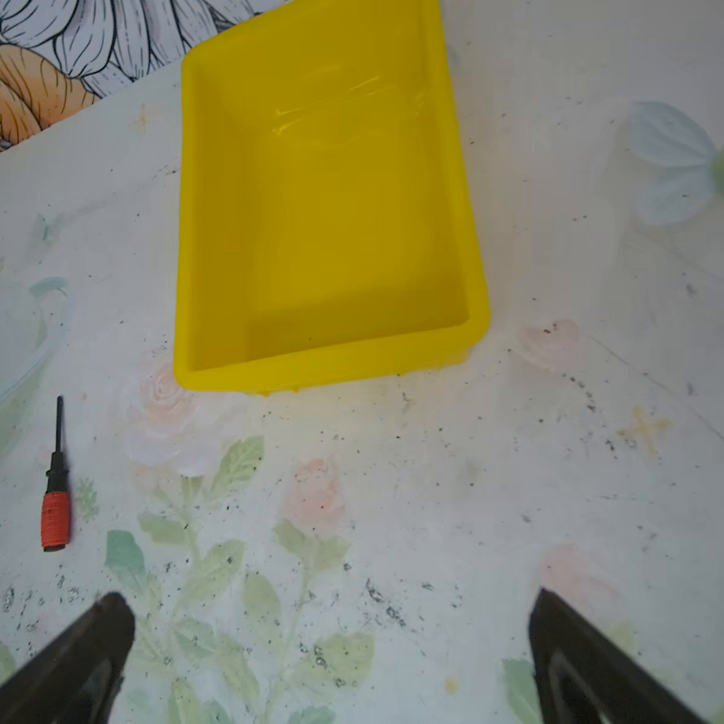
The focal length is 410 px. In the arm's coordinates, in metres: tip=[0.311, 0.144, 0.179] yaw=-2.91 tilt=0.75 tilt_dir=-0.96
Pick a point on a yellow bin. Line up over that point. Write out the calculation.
Yellow bin: pixel (333, 269)
Going straight down, the gripper lands at: (414, 526)
Gap right in the picture ~ -0.051 m
Gap up in the picture ~ 0.167 m
Picture right, in the arm's axes = (cos(yaw), sin(yaw)) = (cos(-2.91), sin(-2.91)) = (-0.973, -0.230)
Picture up, in the arm's axes = (-sin(yaw), cos(yaw)) = (0.230, -0.973)
Move = gap right * picture right + gap up * picture up = -0.051 * (-0.973, -0.230) + 0.167 * (0.230, -0.973) = (0.088, -0.151) m
Goal = tip + move = (0.311, 0.144) + (0.088, -0.151) = (0.399, -0.007) m
Distance to move = sqrt(0.088**2 + (-0.151)**2) = 0.175 m
Lined up before moving (within 0.02 m)? 0.175 >= 0.02, so no
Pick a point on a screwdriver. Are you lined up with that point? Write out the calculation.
Screwdriver: pixel (55, 504)
Going straight down, the gripper lands at: (414, 526)
Gap right in the picture ~ -0.282 m
Gap up in the picture ~ 0.010 m
Picture right, in the arm's axes = (cos(yaw), sin(yaw)) = (cos(-2.91), sin(-2.91)) = (-0.973, -0.230)
Picture up, in the arm's axes = (-sin(yaw), cos(yaw)) = (0.230, -0.973)
Move = gap right * picture right + gap up * picture up = -0.282 * (-0.973, -0.230) + 0.010 * (0.230, -0.973) = (0.277, 0.055) m
Goal = tip + move = (0.311, 0.144) + (0.277, 0.055) = (0.588, 0.199) m
Distance to move = sqrt(0.277**2 + 0.055**2) = 0.282 m
Lined up (within 0.02 m)? 0.282 >= 0.02, so no
